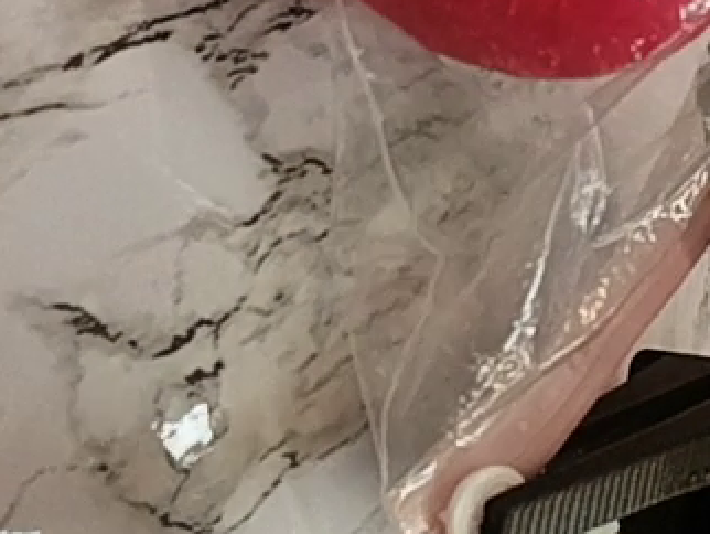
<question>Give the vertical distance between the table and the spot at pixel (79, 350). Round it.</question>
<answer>0.00 m</answer>
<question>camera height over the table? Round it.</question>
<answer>0.09 m</answer>
